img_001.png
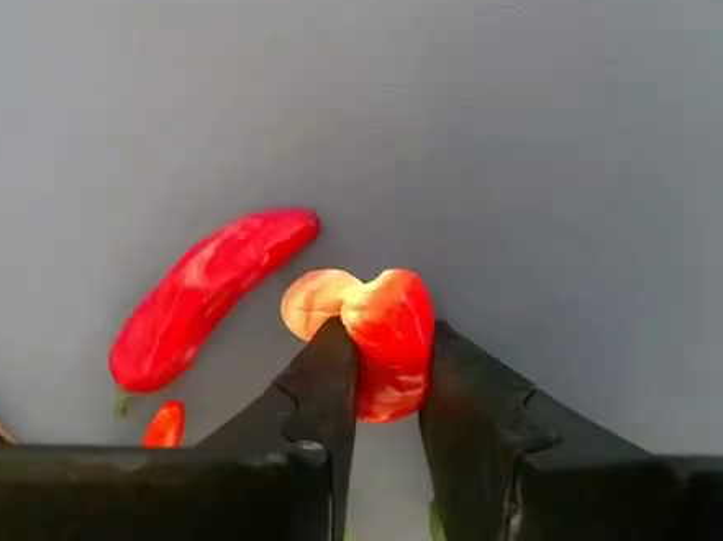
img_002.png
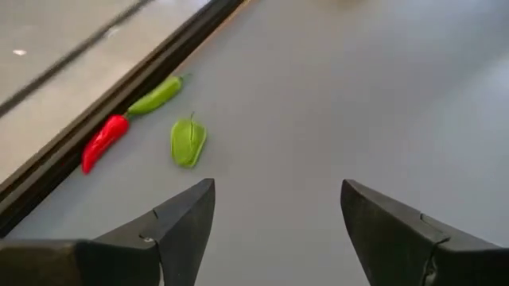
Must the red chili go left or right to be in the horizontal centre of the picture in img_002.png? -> right
